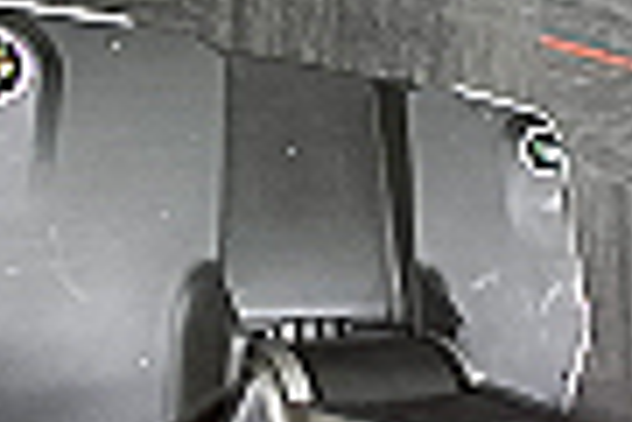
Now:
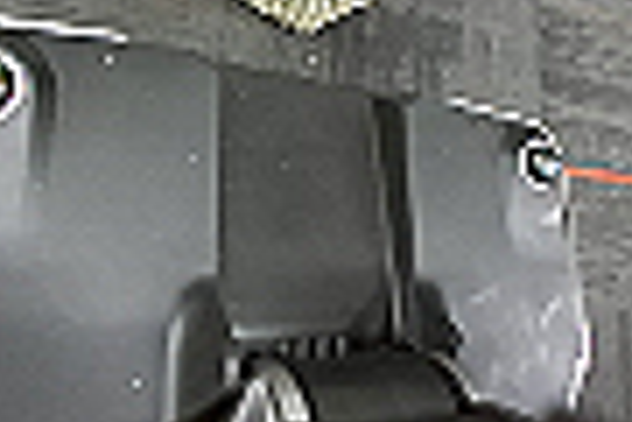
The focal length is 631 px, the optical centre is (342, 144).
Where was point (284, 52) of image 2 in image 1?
out of view
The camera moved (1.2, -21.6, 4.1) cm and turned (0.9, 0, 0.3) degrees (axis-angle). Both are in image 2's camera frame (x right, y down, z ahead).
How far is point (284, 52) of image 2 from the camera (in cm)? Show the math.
Same point in image 1: out of view, so can't triangulate
Depth by eye ≈ 86.8 cm
